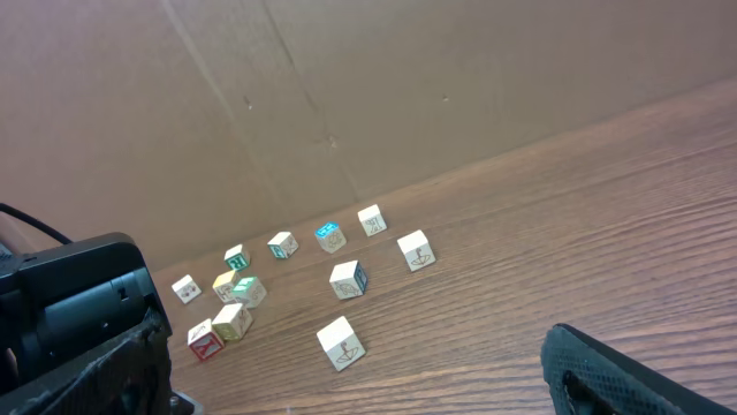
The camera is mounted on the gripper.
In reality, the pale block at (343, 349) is 2.9 cm wide.
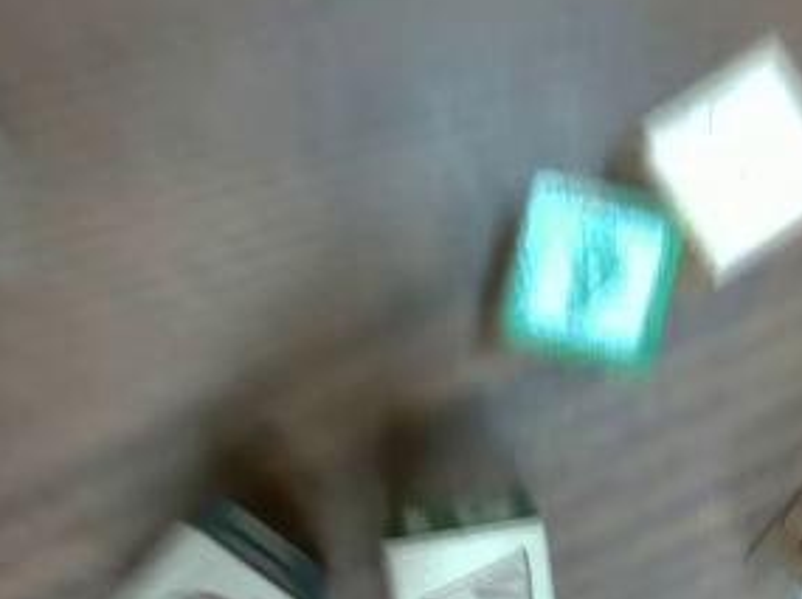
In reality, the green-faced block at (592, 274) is 2.9 cm wide.
